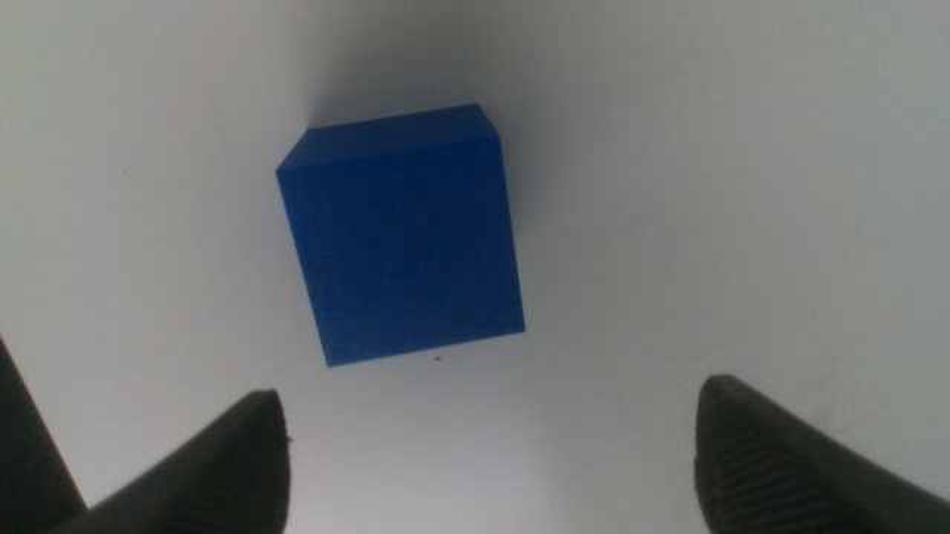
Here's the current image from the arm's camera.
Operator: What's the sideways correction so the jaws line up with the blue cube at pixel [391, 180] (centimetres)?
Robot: It's 2.2 centimeters to the left.
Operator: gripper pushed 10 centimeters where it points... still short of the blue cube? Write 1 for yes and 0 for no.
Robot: 0
